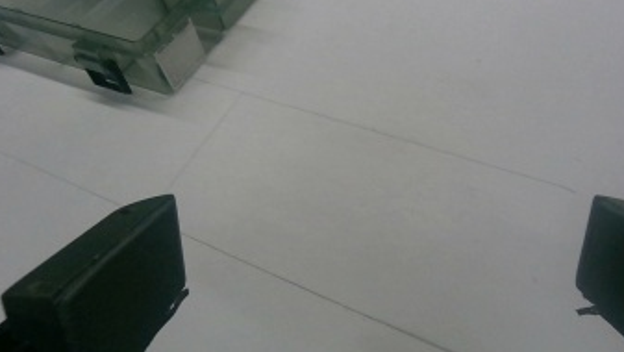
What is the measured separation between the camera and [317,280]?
7.02 inches

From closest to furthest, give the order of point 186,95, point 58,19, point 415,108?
point 415,108 < point 186,95 < point 58,19

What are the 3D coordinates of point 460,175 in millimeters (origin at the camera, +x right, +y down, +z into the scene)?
(75, 0, 198)

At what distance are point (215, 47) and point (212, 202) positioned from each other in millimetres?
122

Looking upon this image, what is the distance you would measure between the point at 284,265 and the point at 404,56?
151 mm

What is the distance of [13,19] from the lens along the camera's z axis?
25.9 cm

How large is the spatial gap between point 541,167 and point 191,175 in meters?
0.181

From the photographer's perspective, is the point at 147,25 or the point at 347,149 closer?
the point at 347,149

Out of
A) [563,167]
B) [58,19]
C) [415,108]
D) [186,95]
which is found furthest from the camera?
[58,19]

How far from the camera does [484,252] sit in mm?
175

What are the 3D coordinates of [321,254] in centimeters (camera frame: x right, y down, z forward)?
(0.5, 3.6, 18.5)

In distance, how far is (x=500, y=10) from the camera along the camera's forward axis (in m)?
0.263

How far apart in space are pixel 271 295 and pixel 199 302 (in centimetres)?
3.2

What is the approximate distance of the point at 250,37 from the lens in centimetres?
27.9

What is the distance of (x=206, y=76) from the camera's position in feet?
0.862

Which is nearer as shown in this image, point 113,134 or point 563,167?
point 563,167

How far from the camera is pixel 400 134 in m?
0.217

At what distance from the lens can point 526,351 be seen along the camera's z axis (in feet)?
0.494

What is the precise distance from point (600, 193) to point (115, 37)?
260mm

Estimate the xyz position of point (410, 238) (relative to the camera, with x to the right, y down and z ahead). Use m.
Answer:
(0.046, 0.029, 0.184)

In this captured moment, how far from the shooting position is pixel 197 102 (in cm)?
25.1

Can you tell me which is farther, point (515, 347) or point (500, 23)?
point (500, 23)
